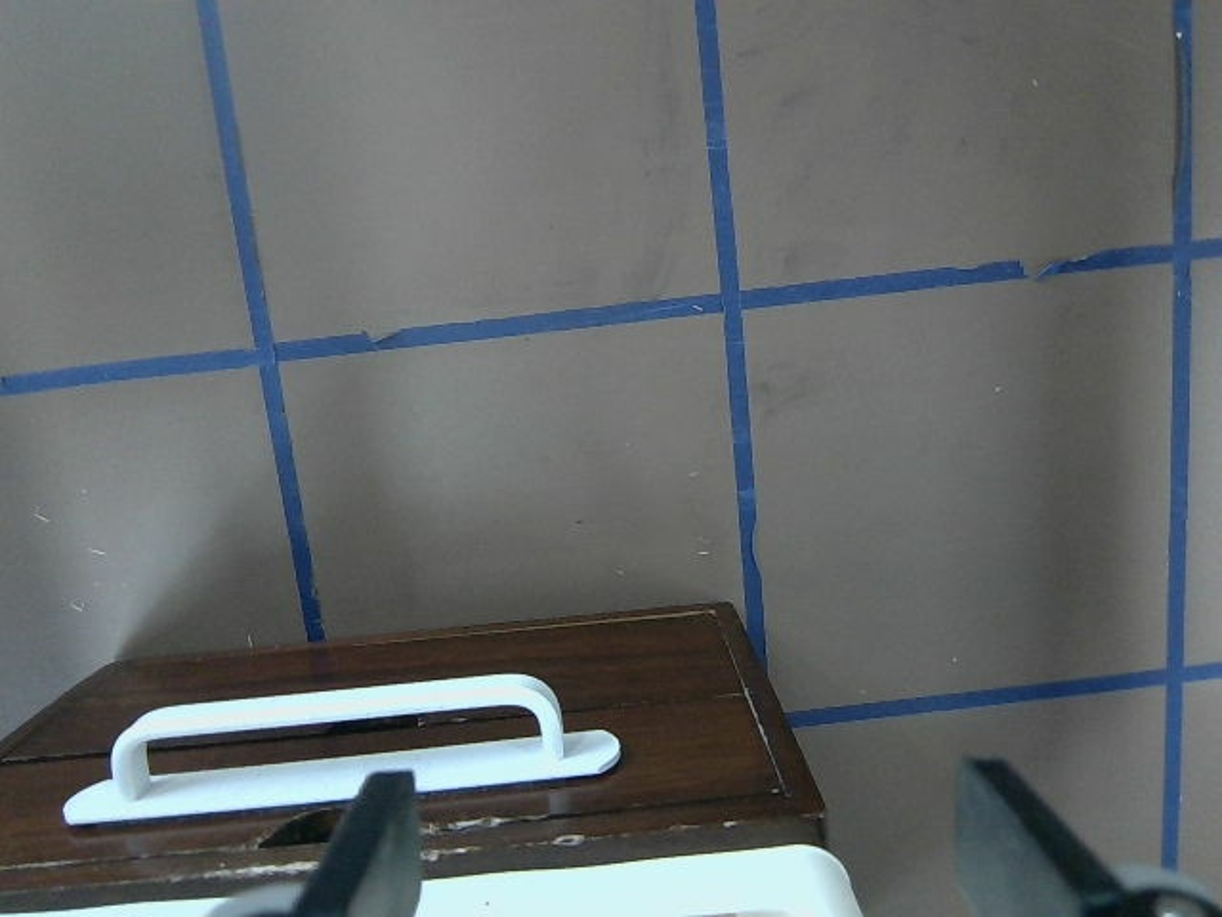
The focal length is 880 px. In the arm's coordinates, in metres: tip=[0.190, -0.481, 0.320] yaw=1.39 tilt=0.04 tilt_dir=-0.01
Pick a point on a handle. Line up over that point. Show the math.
Handle: at (344, 709)
Where the gripper would land: (634, 487)
Gap right in the image ≈ -0.111 m
Gap up in the image ≈ -0.053 m
Image right, in the arm's axes = (cos(yaw), sin(yaw)) = (cos(1.39), sin(1.39)) = (0.180, 0.984)
Image up, in the arm's axes = (-sin(yaw), cos(yaw)) = (-0.984, 0.180)
Move = gap right × image right + gap up × image up = -0.111 × (0.180, 0.984) + (-0.053) × (-0.984, 0.180) = (0.032, -0.119) m
Goal = tip + move = (0.190, -0.481) + (0.032, -0.119) = (0.222, -0.600) m
Length of the move = √(0.032² + (-0.119)²) = 0.123 m
Lined up already (within 0.02 m)? 0.123 ≥ 0.02, so no
